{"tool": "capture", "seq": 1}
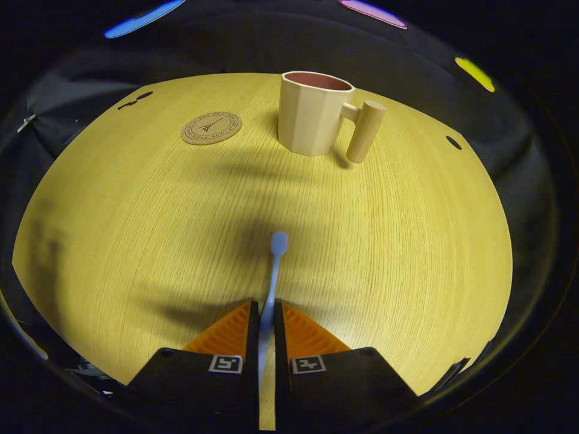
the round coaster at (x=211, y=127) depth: 22.7 centimeters.
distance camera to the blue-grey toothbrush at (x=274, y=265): 14.7 centimeters.
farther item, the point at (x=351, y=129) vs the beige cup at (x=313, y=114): The point at (x=351, y=129).
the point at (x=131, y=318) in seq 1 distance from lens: 10.9 centimeters.
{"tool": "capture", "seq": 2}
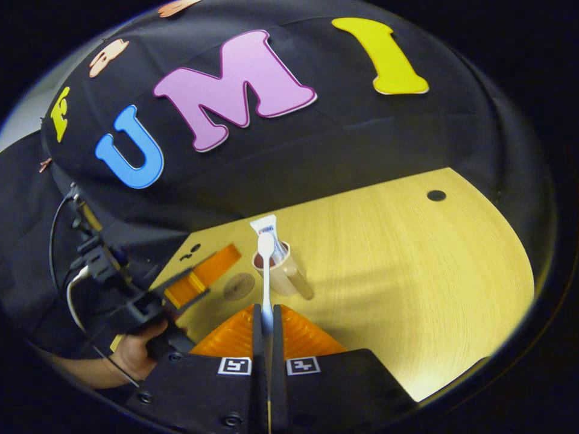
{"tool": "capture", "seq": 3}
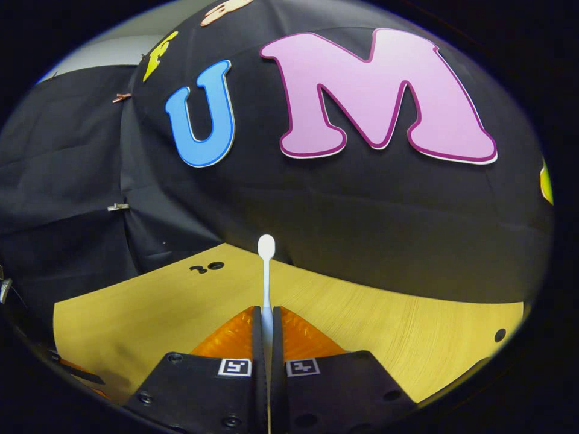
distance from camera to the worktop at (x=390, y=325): 26.5 centimeters.
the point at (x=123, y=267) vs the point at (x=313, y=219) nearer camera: The point at (x=313, y=219).
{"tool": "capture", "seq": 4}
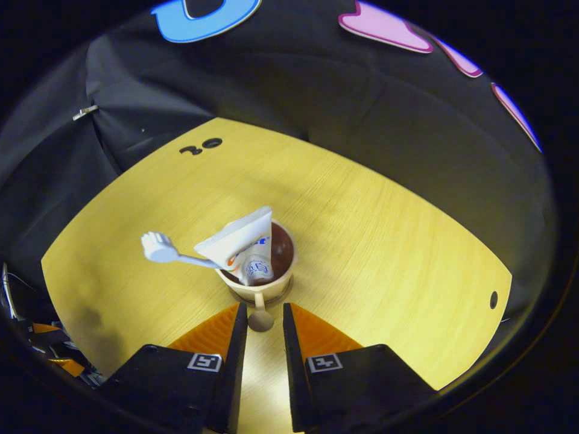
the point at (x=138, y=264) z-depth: 23.6 centimeters.
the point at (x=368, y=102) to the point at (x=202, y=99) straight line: 47.7 centimeters.
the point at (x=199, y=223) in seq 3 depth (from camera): 69.7 centimeters.
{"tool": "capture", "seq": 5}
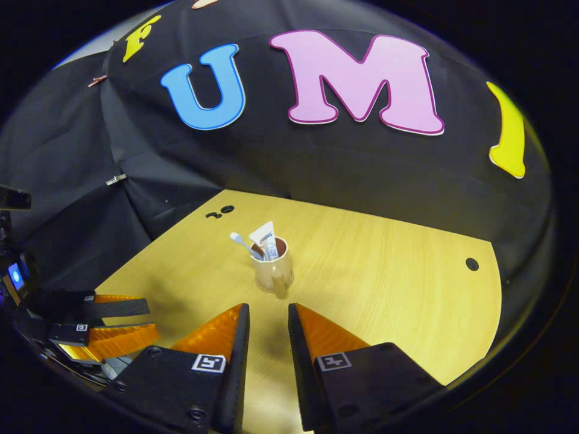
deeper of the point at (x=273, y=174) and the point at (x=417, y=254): The point at (x=273, y=174).
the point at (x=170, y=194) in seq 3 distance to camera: 71.5 centimeters.
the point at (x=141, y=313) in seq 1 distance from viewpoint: 11.4 centimeters.
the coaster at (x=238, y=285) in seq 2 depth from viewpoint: 42.4 centimeters.
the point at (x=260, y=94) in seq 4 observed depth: 34.3 centimeters.
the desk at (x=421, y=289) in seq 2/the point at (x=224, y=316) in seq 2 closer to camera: The desk at (x=421, y=289) in seq 2.
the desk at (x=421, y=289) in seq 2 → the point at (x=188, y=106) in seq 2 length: 67.9 centimeters.
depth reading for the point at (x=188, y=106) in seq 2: 38.4 centimeters.
